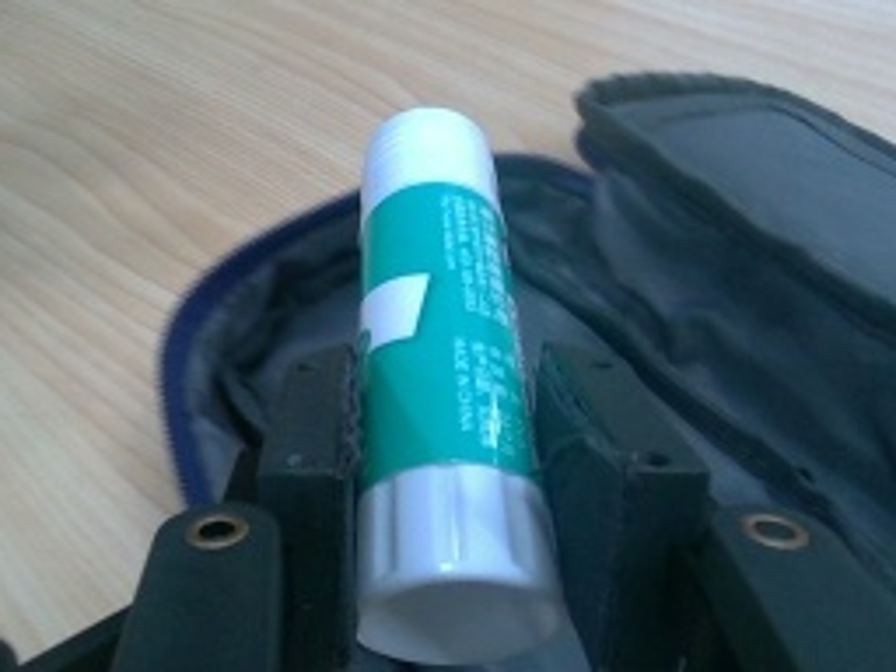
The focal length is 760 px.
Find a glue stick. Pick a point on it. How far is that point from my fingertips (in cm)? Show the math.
Where the fingertips would meet: at (444, 407), depth ≈ 11.2 cm
Glue stick: at (460, 582), depth ≈ 7.4 cm
Forward = object depth - fingertip depth = 7.4 - 11.2 = -3.8 cm
Right of the fingertips ≈ -0.1 cm
Down from the fingertips ≈ 1.5 cm
Total distance = √(forward² + right² + down²) = √((-3.8)² + (-0.1)² + 1.5²) = 4.1 cm
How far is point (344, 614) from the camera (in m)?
0.07
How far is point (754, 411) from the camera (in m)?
0.18
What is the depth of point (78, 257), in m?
0.26
